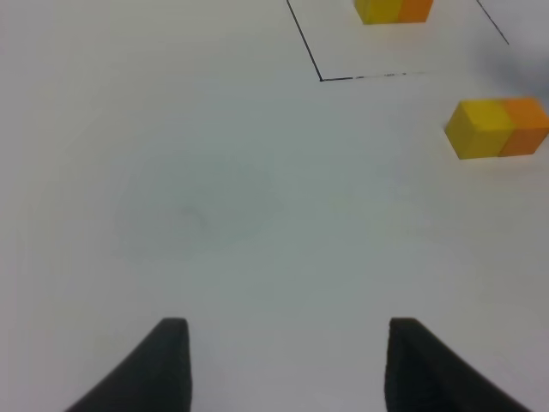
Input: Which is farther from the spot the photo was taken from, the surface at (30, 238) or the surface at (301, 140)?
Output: The surface at (301, 140)
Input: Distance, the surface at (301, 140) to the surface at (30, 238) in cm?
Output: 24.5 centimeters
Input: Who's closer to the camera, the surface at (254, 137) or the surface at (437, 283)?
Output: The surface at (437, 283)
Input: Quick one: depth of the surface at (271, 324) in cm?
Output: 37.7 centimeters
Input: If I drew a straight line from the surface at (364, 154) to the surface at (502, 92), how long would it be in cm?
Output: 17.5 centimeters
